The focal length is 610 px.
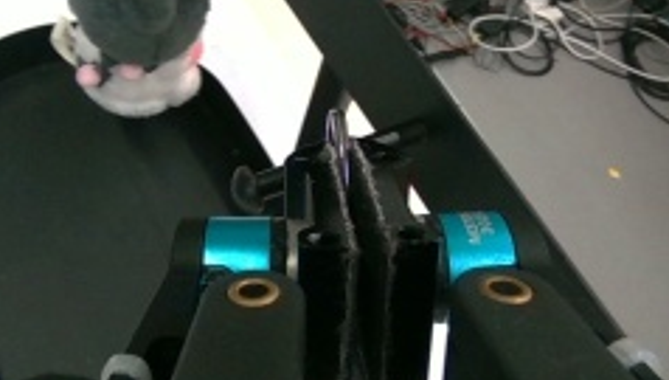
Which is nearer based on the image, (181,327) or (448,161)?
(181,327)

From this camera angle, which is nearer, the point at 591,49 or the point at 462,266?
the point at 462,266

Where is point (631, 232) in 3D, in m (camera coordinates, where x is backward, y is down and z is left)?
(-1.209, 0.078, -0.555)

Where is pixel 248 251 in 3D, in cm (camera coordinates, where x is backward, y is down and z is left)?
(-8.1, 0.8, 1.2)

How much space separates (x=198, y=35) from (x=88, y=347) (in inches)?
5.64

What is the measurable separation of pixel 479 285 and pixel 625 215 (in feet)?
4.17

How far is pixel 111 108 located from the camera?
0.27 m

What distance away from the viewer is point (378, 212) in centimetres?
8.6

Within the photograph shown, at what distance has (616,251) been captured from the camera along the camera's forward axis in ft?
3.87

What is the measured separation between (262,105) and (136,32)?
13.8cm

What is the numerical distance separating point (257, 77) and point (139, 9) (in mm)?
160

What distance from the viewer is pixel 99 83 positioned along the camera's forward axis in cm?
24.7

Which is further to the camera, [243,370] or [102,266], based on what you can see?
[102,266]

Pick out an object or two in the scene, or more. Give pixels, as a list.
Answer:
- thin ring (333, 133)

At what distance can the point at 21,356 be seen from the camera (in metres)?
0.25

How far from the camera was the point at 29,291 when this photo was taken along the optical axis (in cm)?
26.4

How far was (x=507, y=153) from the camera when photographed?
48.05 inches

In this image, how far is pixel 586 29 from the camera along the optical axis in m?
1.42
